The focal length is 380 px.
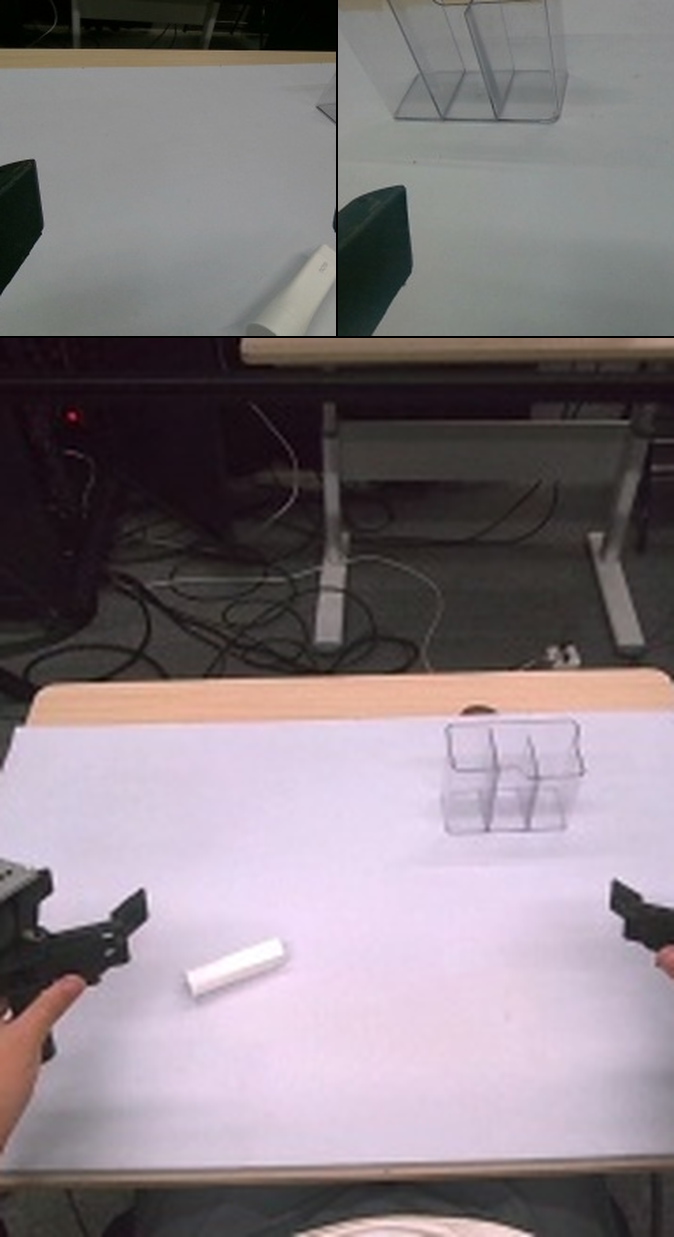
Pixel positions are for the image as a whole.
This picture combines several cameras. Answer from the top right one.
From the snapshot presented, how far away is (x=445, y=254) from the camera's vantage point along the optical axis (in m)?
0.210

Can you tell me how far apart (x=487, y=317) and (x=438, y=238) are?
2.20 inches

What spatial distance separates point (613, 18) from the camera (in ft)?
1.078

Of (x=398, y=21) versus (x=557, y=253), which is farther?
(x=398, y=21)

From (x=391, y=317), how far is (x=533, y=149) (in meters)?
0.128

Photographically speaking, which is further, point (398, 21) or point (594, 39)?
point (594, 39)

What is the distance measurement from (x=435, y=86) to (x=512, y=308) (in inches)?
5.89

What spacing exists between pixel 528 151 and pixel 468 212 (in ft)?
0.186

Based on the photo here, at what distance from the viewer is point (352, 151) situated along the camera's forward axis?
0.929 ft

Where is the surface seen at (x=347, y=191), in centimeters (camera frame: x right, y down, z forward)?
(-10.3, 1.6, 25.7)

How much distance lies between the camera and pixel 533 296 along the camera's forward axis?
184mm

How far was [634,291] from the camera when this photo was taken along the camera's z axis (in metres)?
0.175

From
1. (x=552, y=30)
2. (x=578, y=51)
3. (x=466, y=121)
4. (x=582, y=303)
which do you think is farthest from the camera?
(x=578, y=51)

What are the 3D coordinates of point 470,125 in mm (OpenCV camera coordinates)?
(-25, -30, 276)

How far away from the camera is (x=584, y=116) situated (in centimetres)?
25.9

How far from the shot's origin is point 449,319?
18.5 cm

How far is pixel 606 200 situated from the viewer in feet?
0.692
